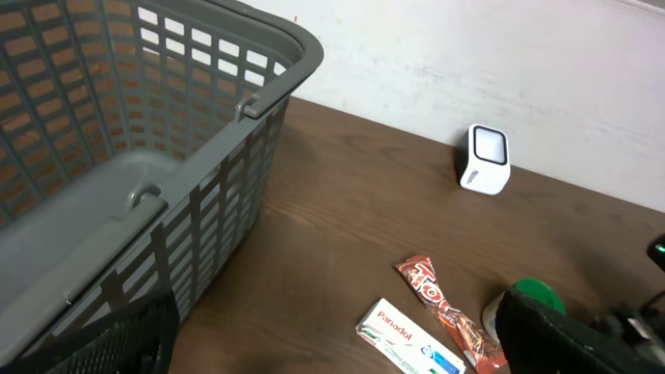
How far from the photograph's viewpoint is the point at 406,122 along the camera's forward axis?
755mm

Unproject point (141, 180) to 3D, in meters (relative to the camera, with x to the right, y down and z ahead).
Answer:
(-0.279, -0.010, 0.483)

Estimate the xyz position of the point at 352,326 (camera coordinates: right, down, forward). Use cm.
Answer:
(2.2, 17.7, 42.6)

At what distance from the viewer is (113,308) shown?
201mm

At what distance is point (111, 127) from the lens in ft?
1.476

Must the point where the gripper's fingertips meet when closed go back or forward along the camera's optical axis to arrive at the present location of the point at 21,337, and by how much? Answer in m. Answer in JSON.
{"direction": "forward", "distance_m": 0.018}

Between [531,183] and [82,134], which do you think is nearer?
[82,134]

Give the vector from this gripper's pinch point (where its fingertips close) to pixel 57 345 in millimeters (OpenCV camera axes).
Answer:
(-52, -4, -32)

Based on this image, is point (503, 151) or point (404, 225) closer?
point (404, 225)

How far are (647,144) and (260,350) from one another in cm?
83.5

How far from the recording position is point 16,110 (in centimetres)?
33.6

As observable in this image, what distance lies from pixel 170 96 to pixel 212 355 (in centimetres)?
31.7

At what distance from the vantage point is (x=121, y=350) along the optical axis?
0.246 ft

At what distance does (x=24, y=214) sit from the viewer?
392 millimetres

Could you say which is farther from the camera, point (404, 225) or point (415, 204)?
point (415, 204)

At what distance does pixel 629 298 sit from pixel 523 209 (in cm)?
21.7

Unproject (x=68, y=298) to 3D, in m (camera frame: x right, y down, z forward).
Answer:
(-0.099, 0.041, 0.123)

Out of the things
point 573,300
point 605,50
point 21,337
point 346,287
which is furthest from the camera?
point 605,50

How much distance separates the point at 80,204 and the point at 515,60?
0.746 m

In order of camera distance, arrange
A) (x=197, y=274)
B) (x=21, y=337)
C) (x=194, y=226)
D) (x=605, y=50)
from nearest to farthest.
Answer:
1. (x=21, y=337)
2. (x=194, y=226)
3. (x=197, y=274)
4. (x=605, y=50)

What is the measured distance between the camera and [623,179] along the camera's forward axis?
74.6 cm

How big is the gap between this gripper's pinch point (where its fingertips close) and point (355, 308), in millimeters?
373

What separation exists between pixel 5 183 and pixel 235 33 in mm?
293

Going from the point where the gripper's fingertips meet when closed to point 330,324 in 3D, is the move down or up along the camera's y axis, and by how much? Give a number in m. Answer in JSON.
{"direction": "down", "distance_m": 0.139}

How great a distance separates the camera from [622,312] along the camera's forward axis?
0.399 metres

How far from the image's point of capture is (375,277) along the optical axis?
484 millimetres

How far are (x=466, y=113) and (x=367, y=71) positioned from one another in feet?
0.750
